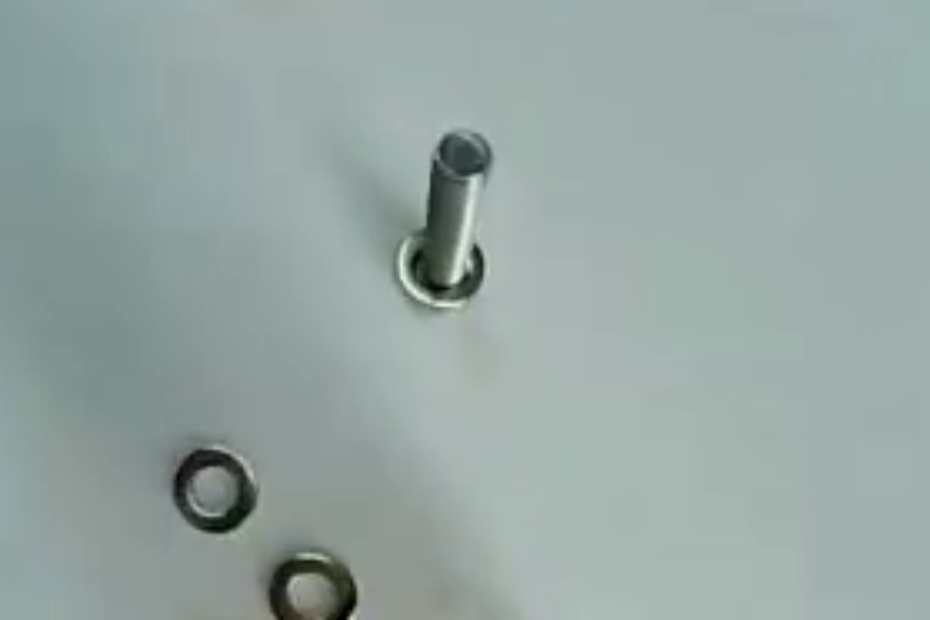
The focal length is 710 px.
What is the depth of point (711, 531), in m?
0.151
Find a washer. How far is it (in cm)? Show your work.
Pixel: (311, 565)
Edges: (268, 595), (355, 595)
Span in the image = 355 - 268 = 87 px
Real span: about 1.9 cm
Depth = focal length * real span / span in the image = 710 * 1.9 / 87 = 15.5 cm
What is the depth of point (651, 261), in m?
0.166
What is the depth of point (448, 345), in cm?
16.2
